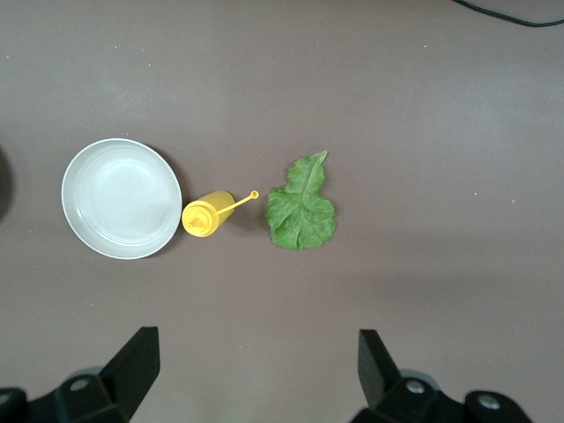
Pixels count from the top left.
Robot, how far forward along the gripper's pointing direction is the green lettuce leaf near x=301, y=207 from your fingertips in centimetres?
39.6
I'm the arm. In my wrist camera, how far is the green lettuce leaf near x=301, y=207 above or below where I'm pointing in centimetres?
up by 2.3
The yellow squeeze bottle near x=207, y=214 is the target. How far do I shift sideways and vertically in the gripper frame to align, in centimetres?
left by 8.1, up by 2.8
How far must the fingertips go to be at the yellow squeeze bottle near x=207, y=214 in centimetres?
27.7
